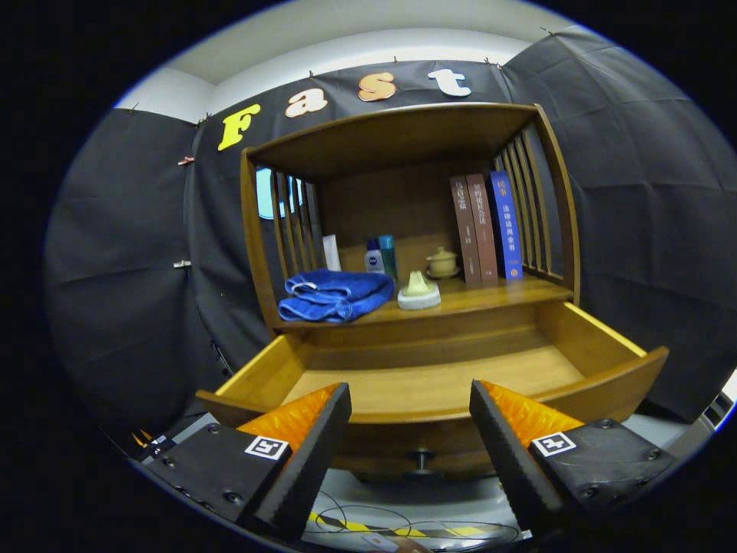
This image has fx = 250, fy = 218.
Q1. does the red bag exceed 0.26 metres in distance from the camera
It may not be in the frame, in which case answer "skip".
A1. skip

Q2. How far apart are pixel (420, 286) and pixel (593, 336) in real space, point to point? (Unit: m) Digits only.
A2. 0.290

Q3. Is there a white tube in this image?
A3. yes

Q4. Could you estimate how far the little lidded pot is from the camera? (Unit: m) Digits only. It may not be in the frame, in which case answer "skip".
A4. 0.591

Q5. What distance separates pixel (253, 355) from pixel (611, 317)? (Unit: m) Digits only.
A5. 1.795

